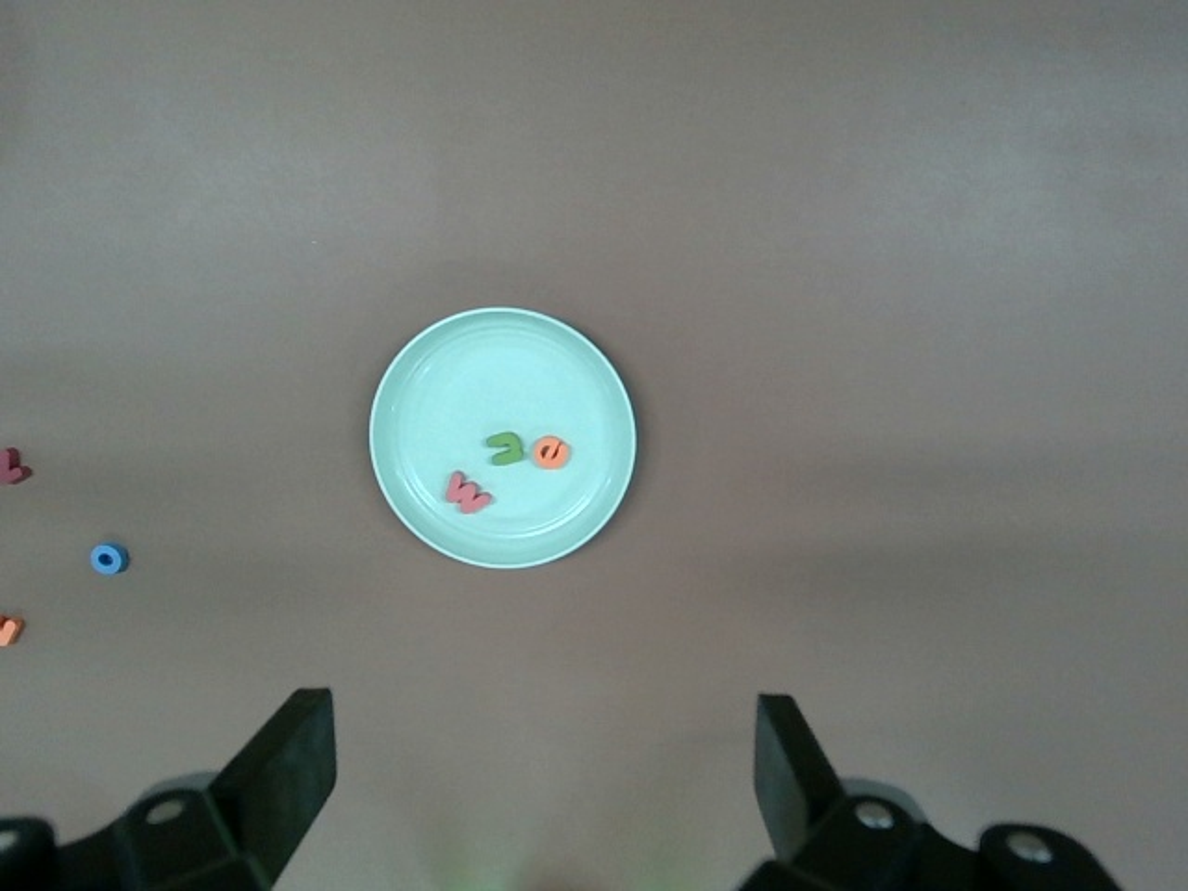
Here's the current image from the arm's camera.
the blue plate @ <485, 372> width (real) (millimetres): 199
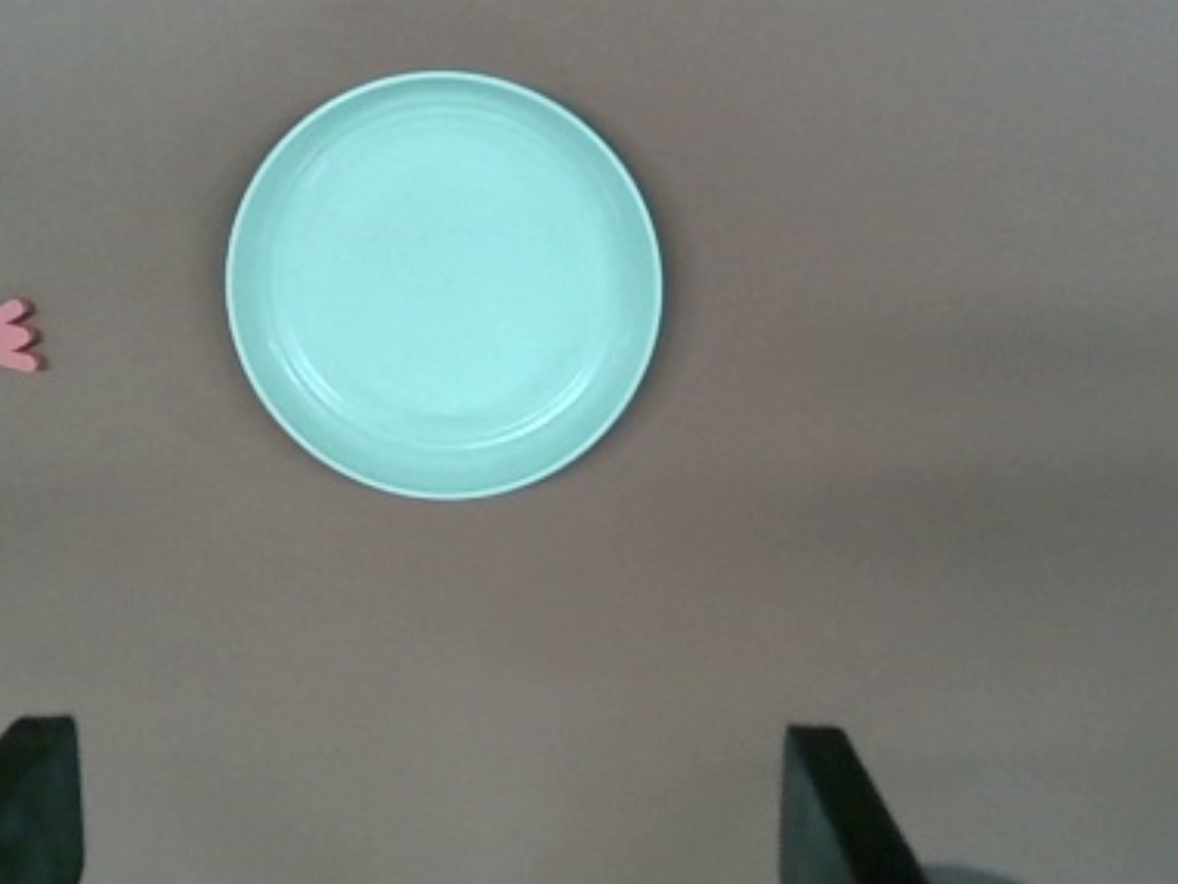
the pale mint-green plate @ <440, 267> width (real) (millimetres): 198
